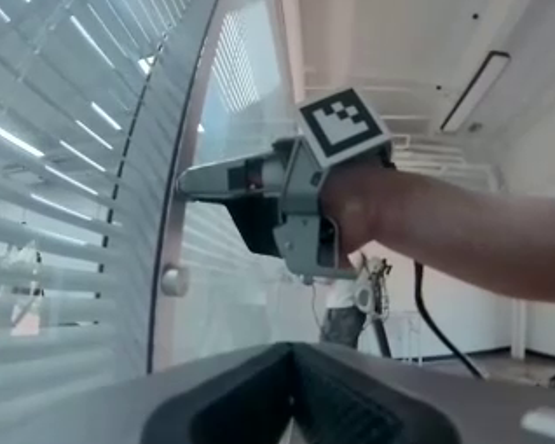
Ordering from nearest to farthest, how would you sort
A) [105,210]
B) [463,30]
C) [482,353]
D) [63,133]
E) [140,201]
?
[63,133]
[105,210]
[140,201]
[463,30]
[482,353]

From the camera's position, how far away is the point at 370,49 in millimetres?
2436

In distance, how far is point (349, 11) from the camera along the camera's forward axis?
2035 millimetres

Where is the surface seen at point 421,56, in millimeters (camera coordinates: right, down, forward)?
(1596, -1815, 2405)

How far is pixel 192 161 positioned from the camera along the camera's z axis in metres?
0.304

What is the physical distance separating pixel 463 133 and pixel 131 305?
13.237ft

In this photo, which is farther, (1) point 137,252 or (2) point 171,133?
(2) point 171,133

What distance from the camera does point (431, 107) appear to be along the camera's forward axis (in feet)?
10.238

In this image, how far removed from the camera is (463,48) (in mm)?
2152

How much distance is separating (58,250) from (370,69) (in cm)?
335.2

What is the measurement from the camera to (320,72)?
112.30 inches

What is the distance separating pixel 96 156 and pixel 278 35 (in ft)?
4.191

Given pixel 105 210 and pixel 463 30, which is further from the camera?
pixel 463 30

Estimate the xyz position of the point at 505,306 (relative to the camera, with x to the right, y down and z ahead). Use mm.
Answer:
(3267, 1236, 3014)

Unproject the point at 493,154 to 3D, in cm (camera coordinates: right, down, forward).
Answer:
(333.9, -102.2, 334.7)

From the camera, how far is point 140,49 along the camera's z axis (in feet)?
0.724

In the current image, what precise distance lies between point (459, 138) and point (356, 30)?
2.416m

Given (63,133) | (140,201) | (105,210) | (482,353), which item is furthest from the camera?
(482,353)

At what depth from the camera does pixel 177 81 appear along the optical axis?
0.925 feet

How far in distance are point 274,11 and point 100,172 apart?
1230 mm

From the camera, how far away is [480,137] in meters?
3.246

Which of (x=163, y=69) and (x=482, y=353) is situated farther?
(x=482, y=353)

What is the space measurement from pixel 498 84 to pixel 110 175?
3.895 m
